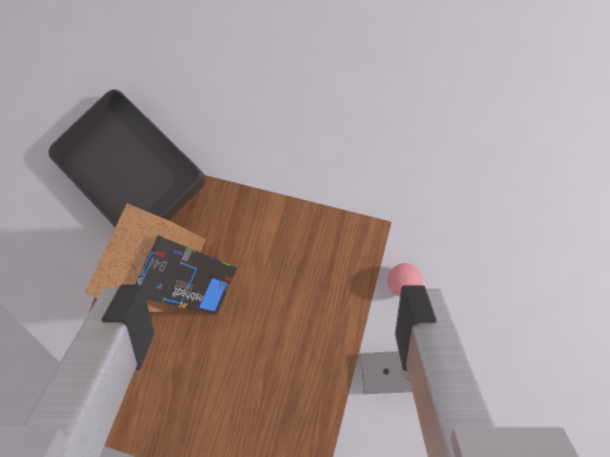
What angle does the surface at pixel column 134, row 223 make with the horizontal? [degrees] 0 deg
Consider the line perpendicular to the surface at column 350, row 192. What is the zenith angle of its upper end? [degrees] 0 deg
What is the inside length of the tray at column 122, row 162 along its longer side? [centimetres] 17 cm
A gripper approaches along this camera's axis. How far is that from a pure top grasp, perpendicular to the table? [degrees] 11 deg
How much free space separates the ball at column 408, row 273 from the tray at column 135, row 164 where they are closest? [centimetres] 26 cm
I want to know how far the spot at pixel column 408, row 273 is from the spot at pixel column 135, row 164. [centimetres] 37 cm
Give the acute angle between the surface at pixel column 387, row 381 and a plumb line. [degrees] 89 deg
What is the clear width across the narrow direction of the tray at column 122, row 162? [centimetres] 12 cm
